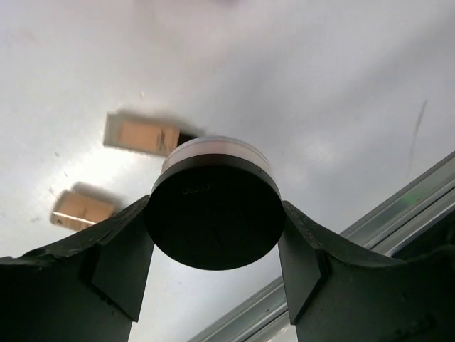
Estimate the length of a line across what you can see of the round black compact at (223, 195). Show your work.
Actual size ≈ 6.3 cm
Edge pixels: (192, 266), (246, 143)
Size in the image = √((246 − 192)² + (266 − 143)²) = 134 px
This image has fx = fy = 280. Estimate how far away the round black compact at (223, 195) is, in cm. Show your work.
Distance = focal length × actual size ÷ size in the image = 280 × 6.3 ÷ 134 = 13.2 cm
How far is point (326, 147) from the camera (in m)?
0.333
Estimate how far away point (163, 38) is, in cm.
27.8
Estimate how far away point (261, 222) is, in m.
0.121
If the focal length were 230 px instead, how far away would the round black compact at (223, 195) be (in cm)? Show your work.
Distance = focal length × actual size ÷ size in the image = 230 × 6.3 ÷ 134 = 10.8 cm
